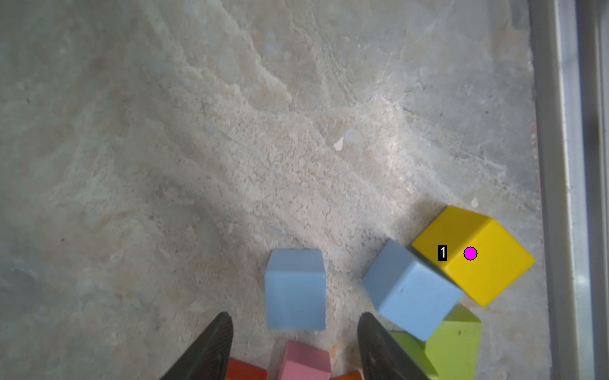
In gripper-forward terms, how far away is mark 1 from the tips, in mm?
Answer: 12 millimetres
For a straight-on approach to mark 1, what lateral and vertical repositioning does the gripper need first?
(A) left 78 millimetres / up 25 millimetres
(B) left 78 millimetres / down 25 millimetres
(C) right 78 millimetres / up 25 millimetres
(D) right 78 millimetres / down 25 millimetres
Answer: C
